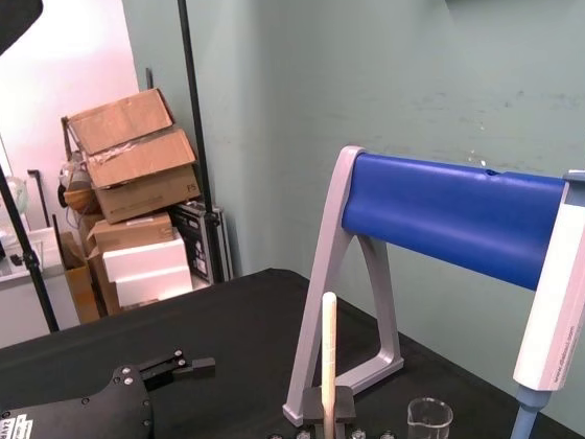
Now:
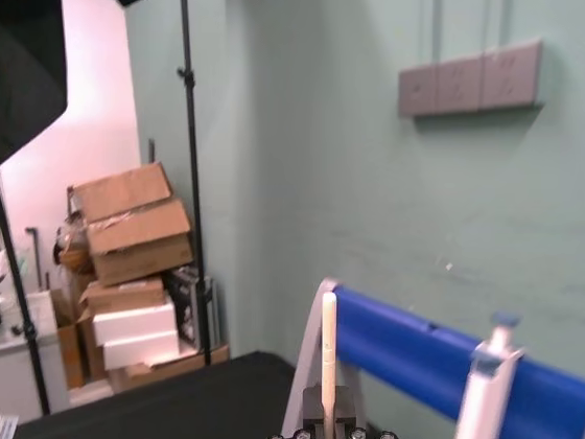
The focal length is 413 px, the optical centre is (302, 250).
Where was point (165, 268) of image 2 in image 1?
[172, 202]
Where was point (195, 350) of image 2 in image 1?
[209, 284]
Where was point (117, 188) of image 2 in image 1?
[114, 117]
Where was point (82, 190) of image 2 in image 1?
[77, 121]
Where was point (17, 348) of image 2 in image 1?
[21, 280]
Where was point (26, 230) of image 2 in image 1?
[28, 172]
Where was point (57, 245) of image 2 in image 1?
[61, 185]
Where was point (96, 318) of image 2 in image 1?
[105, 255]
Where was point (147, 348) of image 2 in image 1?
[160, 284]
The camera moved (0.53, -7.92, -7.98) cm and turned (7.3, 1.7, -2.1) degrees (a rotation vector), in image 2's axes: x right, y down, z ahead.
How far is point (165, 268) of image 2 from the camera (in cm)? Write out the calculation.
Match in image 1: (172, 202)
Lens distortion: small
Without the rotation = (172, 202) rotated by (-7.3, -1.7, 2.1) degrees = (160, 250)
Disparity in y = 250 - 268 = -18 px
Pixels from centre = 250 - 250 = 0 px
Depth = (focal length * move down - pixels from centre * move ahead) / disparity = (413 * (-7.92) - 0 * (-7.98)) / (-18) = (-3270.96 - 0) / (-18) = -3270.96 / (-18) = 181.7 cm
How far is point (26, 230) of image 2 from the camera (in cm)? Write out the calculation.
Match in image 1: (28, 172)
Lens distortion: small
Without the rotation = (28, 172) rotated by (-7.3, -1.7, 2.1) degrees = (17, 214)
Disparity in y = 214 - 230 = -16 px
Pixels from centre = 214 - 250 = -36 px
Depth = (focal length * move down - pixels from centre * move ahead) / disparity = (413 * (-7.92) - (-36) * (-7.98)) / (-16) = (-3270.96 - 287.28) / (-16) = -3558.24 / (-16) = 222.4 cm
